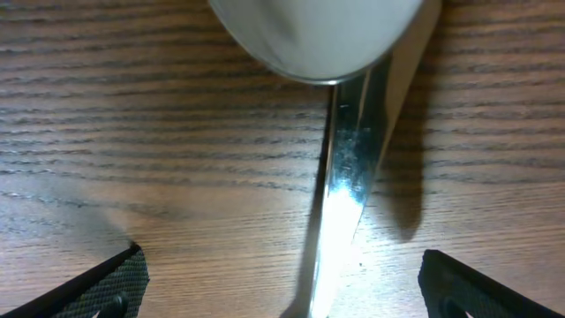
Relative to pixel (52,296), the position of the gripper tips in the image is higher.
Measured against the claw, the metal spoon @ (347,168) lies right.
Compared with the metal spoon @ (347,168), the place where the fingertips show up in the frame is lower.
